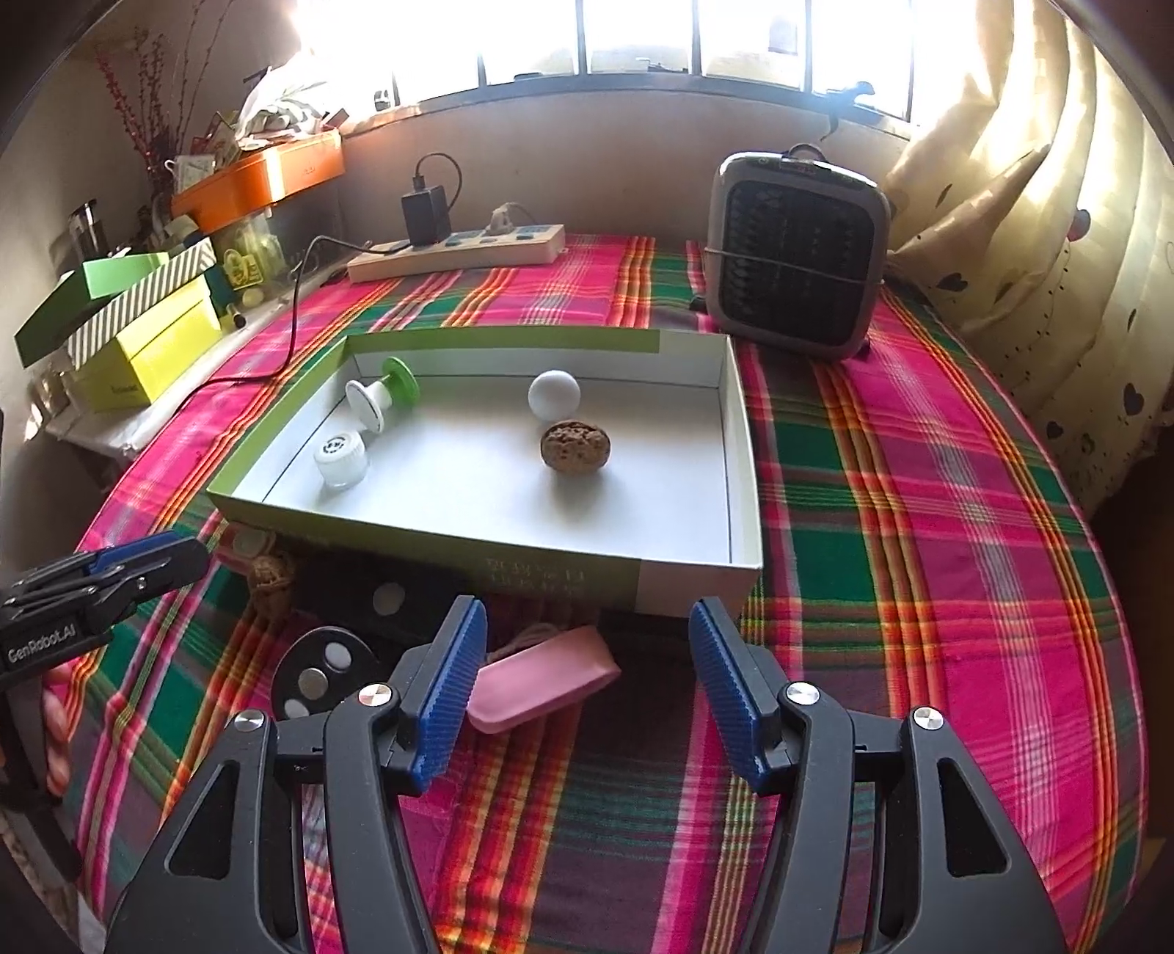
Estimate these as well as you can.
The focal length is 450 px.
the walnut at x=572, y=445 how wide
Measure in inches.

1.1 in

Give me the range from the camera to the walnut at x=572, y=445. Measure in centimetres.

18.5 cm

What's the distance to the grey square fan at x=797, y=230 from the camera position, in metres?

0.212 m

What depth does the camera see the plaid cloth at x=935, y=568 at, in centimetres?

15.6 cm

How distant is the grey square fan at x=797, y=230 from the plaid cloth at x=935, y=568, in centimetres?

20.0 cm

